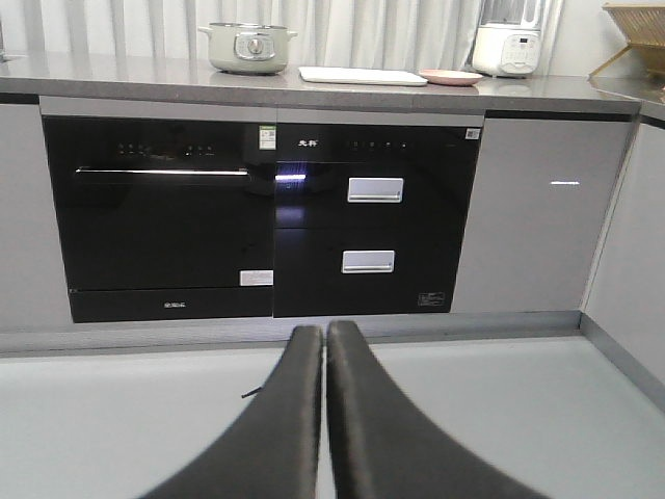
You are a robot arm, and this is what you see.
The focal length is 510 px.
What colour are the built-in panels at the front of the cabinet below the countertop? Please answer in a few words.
They are black.
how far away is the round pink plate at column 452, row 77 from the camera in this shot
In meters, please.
1.56 m
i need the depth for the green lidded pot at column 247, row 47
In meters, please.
1.49 m
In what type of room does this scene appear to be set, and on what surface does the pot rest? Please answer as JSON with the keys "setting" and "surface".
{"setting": "kitchen", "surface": "countertop"}
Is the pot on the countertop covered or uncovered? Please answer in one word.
Covered
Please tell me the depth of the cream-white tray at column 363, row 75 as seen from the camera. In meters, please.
1.65 m
